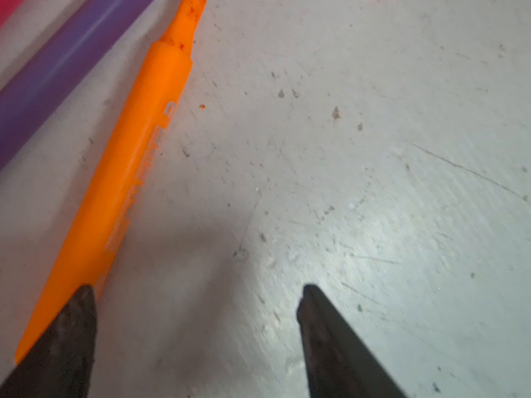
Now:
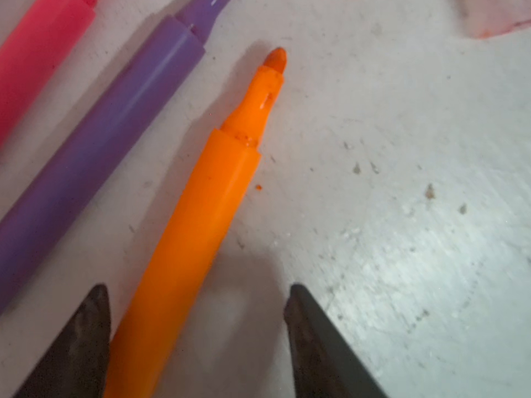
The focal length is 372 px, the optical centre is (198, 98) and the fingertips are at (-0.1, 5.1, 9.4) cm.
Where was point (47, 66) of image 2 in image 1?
out of view
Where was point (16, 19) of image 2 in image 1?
out of view
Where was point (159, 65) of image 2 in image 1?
out of view
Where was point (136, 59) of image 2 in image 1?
out of view
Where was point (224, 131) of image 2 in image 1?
[163, 41]
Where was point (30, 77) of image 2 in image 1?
[1, 0]
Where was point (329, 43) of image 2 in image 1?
out of view
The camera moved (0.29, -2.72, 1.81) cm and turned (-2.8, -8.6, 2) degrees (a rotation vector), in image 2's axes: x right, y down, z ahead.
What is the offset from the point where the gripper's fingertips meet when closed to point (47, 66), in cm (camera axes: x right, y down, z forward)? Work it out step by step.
Match in image 1: out of view, so can't triangulate
Depth by eye ≈ 10.3 cm
Right of the camera = (x - centre x) * depth / focal length = (47 - 198) * 10.3 / 372 = -4.2 cm
Down from the camera = (y - centre y) * depth / focal length = (66 - 98) * 10.3 / 372 = -0.9 cm
Offset = (right, down, depth) - fingertips = (-4.2, -0.9, 10.3) - (-0.1, 5.1, 9.4) = (-4.1, -6.0, 0.9) cm
Between the fingers? no
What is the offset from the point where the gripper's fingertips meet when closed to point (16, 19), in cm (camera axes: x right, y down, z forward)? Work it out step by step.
Match in image 1: out of view, so can't triangulate
Depth by eye ≈ 11.2 cm
Right of the camera ≈ -5.5 cm
Down from the camera ≈ -2.2 cm
Offset = (right, down, depth) - fingertips = (-5.5, -2.2, 11.2) - (-0.1, 5.1, 9.4) = (-5.4, -7.3, 1.8) cm
Between the fingers? no
